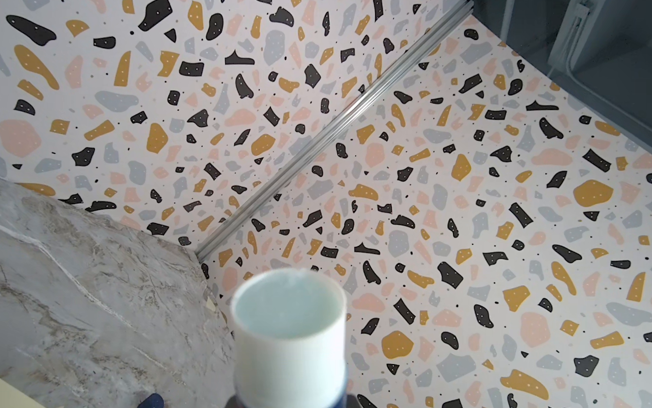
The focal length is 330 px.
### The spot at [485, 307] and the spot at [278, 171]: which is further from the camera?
The spot at [278, 171].

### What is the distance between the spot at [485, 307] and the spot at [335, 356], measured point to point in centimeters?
73.6 centimetres.

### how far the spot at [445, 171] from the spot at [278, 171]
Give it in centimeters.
42.4 centimetres.

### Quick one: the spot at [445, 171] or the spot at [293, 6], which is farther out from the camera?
The spot at [445, 171].

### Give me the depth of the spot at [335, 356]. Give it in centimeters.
6.1 centimetres.

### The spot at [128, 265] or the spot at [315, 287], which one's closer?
The spot at [315, 287].

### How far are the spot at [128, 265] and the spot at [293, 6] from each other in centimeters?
55.0 centimetres.

